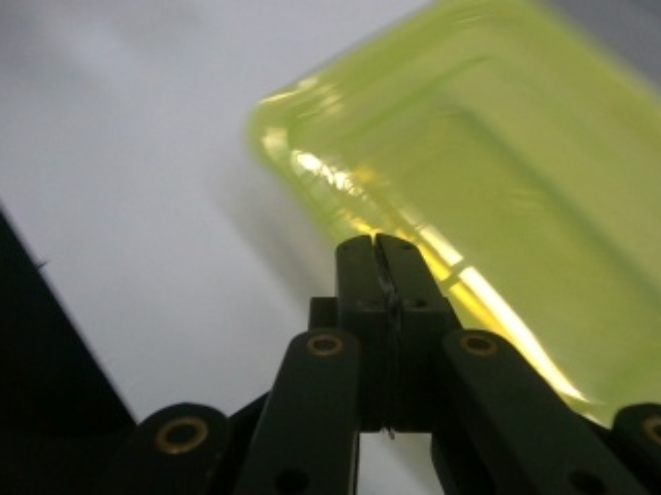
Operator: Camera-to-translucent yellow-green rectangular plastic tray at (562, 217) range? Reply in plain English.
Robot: I'd estimate 7.2 in.
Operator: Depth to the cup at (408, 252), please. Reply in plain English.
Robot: No cup in view, so I can't say.
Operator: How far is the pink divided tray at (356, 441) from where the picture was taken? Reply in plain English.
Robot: I don't see the pink divided tray anywhere in the frame.
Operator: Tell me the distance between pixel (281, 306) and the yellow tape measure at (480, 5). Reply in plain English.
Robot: I can't tell, because I don't see any yellow tape measure.
